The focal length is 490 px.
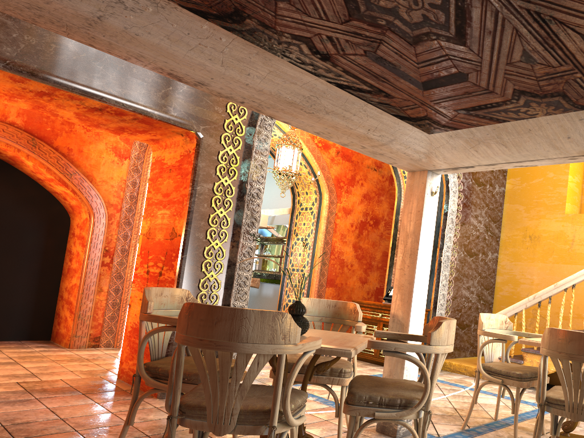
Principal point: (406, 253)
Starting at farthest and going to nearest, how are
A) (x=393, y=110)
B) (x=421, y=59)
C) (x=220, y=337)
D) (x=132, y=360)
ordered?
1. (x=132, y=360)
2. (x=393, y=110)
3. (x=421, y=59)
4. (x=220, y=337)

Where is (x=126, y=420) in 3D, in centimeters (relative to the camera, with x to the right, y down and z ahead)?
(-186, 111, 322)

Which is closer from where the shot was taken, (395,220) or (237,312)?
(237,312)

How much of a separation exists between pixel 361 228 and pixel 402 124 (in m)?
7.79

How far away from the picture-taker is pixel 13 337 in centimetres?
712

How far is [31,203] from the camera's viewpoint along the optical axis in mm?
7200

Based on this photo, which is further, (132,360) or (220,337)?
(132,360)

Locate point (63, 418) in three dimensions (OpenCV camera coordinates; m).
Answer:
(-2.81, 1.36, 3.99)

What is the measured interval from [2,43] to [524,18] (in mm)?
4095

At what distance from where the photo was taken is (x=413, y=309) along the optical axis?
4.47m

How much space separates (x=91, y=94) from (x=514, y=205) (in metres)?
7.44

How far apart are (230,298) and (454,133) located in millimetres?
3103

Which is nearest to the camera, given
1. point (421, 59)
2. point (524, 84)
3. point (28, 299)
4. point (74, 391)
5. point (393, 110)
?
point (421, 59)

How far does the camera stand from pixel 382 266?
1194cm

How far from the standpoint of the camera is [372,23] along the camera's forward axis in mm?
2268

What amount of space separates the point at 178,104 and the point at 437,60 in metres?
3.38

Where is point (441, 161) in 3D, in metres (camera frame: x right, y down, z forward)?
(0.27, -0.80, 4.17)

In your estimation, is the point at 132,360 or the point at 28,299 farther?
the point at 28,299

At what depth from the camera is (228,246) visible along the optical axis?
17.5ft

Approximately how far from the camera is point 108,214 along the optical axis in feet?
23.9

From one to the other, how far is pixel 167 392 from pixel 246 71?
1810mm

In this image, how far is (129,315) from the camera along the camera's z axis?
5542mm

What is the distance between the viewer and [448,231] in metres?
8.32
